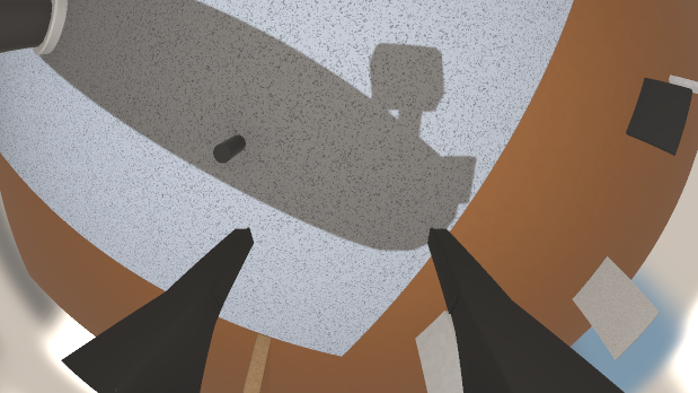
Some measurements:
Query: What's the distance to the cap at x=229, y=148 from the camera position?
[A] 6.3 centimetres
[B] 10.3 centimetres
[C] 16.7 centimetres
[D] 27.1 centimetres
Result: C
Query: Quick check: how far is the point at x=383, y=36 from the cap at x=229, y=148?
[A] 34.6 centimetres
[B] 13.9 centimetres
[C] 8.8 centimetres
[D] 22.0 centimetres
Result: B
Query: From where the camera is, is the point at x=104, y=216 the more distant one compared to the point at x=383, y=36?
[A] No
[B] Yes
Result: B
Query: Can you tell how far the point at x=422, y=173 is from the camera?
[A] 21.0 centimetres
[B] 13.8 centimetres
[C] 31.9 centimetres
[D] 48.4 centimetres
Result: A
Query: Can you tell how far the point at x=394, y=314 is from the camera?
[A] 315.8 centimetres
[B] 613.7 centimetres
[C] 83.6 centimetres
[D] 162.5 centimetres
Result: D
